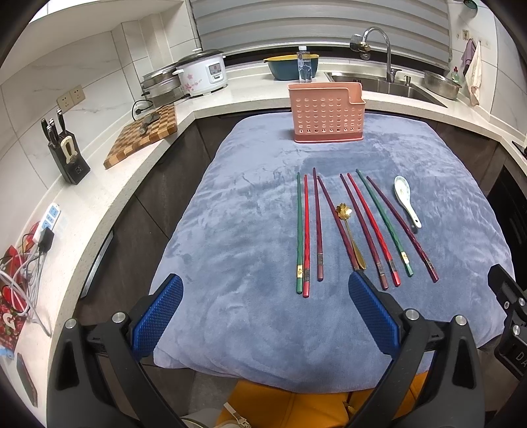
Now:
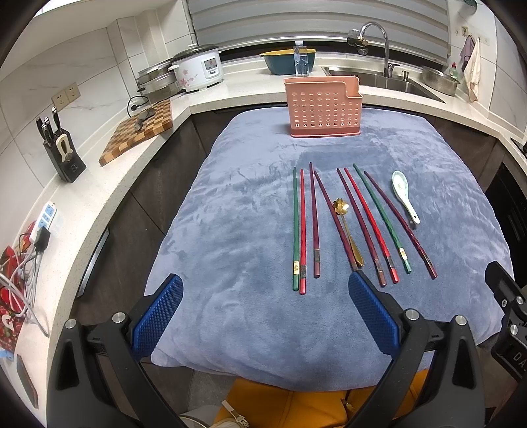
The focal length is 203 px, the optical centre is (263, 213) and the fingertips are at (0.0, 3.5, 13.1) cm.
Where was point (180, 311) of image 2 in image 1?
[184, 313]
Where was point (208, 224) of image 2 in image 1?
[213, 228]
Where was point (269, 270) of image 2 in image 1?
[274, 272]
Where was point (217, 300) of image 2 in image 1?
[221, 302]
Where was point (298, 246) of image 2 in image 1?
[302, 250]
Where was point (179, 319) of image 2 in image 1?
[183, 321]
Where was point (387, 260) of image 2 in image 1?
[389, 264]
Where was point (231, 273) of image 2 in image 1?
[236, 276]
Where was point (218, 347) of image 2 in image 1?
[223, 348]
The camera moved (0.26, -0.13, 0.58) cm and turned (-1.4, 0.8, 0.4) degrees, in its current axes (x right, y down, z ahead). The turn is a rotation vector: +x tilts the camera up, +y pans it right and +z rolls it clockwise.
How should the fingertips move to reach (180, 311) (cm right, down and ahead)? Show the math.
In image 1: (184, 313)
Lens distortion: too large to triangulate
Depth: about 24.3 cm
Right of the camera: about -11.7 cm
Down from the camera: about 13.8 cm
Offset = (right, down, depth) - fingertips = (-11.7, 13.8, 24.3) - (0.0, 3.5, 13.1) = (-11.7, 10.3, 11.2) cm
Between the fingers? no
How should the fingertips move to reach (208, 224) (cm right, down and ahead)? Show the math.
In image 1: (213, 228)
Lens distortion: small
Without the rotation = (213, 228) rotated by (1.4, -0.8, -0.4) degrees = (210, 223)
Parallax in x = 210 - 208 = 2 px, too small to triangulate
Depth: about 33.2 cm
Right of the camera: about -9.3 cm
Down from the camera: about 1.8 cm
Offset = (right, down, depth) - fingertips = (-9.3, 1.8, 33.2) - (0.0, 3.5, 13.1) = (-9.3, -1.7, 20.1) cm
Between the fingers? no
